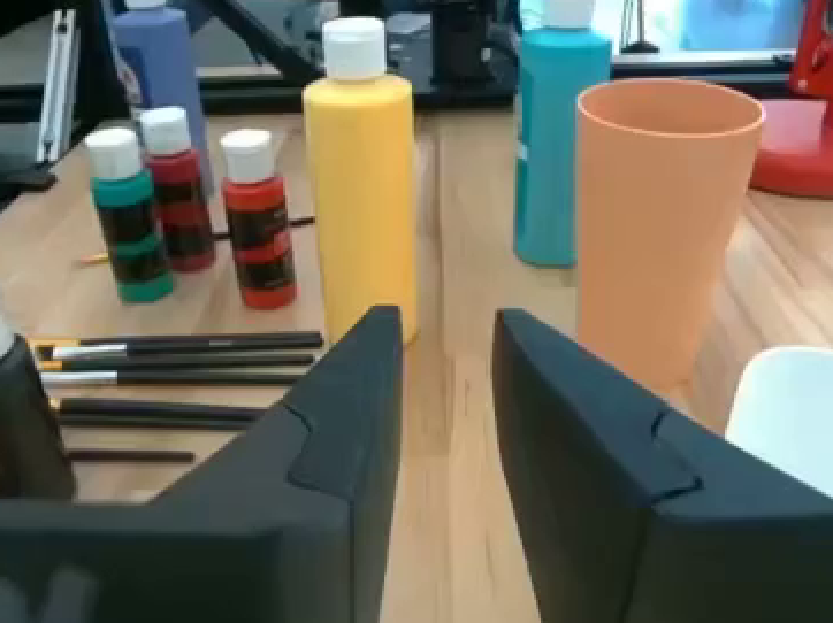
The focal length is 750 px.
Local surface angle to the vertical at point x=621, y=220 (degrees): 7 degrees
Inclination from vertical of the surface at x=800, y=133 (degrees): 89 degrees
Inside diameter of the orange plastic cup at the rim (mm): 70 millimetres
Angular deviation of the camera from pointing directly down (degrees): 56 degrees
